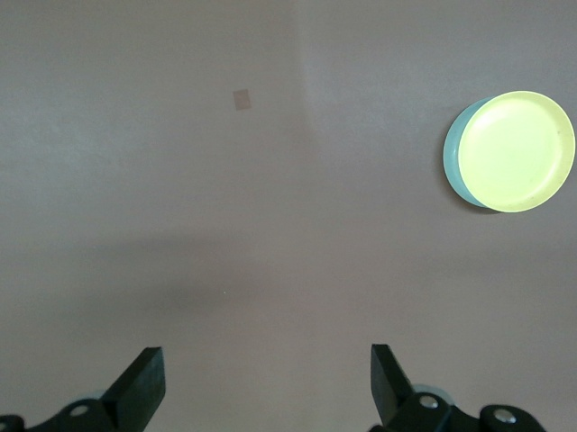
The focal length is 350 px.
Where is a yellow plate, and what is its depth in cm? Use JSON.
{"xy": [517, 141], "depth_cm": 54.8}
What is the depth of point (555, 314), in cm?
61.5
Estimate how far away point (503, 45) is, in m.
0.542
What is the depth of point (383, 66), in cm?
54.2
